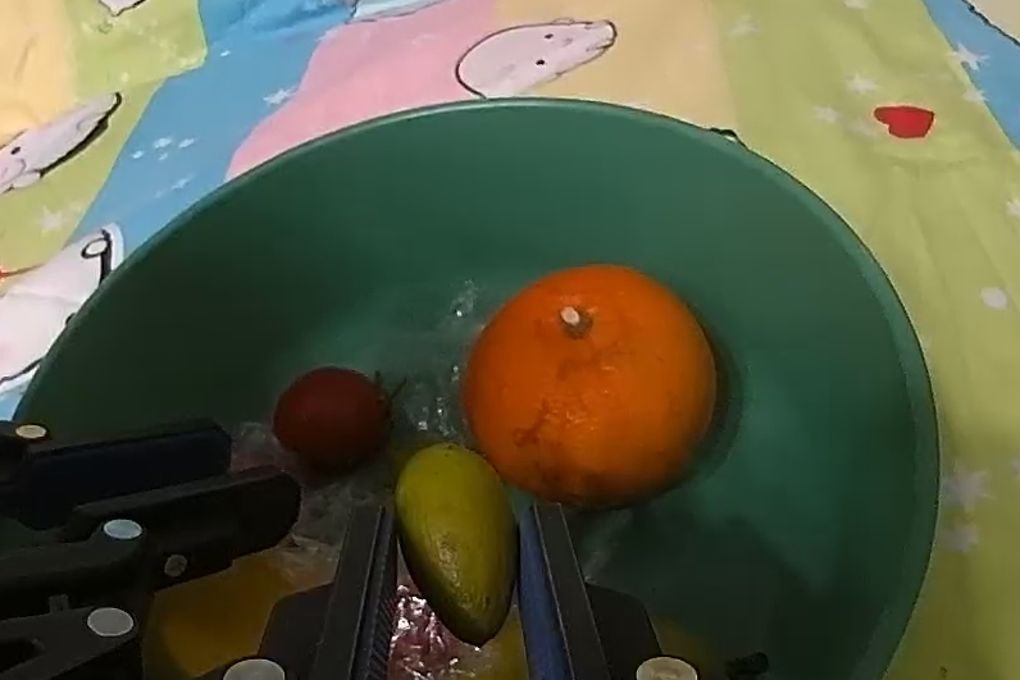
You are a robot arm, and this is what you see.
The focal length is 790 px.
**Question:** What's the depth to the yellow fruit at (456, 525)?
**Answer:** about 11.6 centimeters

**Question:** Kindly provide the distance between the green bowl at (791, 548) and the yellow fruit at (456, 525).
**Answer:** about 10.3 centimeters

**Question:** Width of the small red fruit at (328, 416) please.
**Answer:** about 3.4 centimeters

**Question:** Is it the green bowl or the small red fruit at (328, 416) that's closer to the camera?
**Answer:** the green bowl

